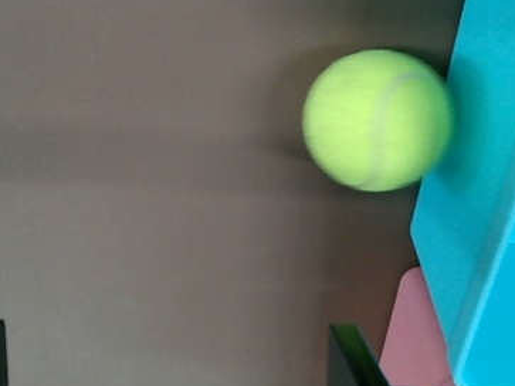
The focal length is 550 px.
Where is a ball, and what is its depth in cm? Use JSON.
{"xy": [379, 119], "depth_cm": 23.9}
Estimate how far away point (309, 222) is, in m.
0.323
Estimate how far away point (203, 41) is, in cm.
27.3
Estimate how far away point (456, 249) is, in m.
0.243
